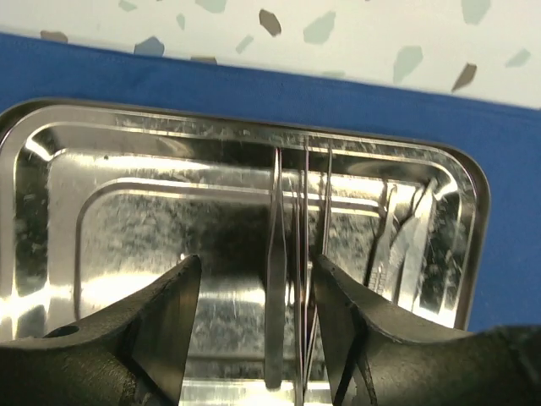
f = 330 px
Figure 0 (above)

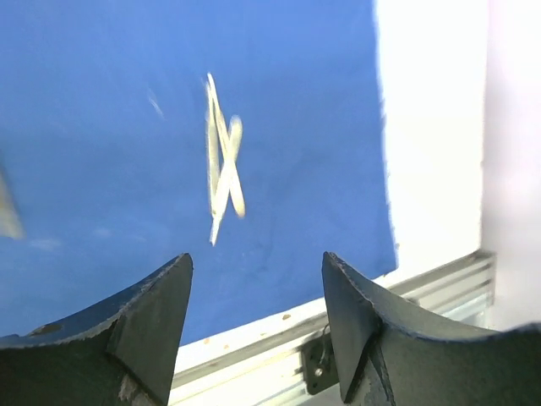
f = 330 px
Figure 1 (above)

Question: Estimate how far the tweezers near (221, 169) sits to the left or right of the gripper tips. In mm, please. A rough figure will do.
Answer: 48 left

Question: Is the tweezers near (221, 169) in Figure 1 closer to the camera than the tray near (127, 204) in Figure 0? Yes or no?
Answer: No

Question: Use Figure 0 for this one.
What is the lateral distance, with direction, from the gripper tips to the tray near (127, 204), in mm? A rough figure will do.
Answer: 66 left

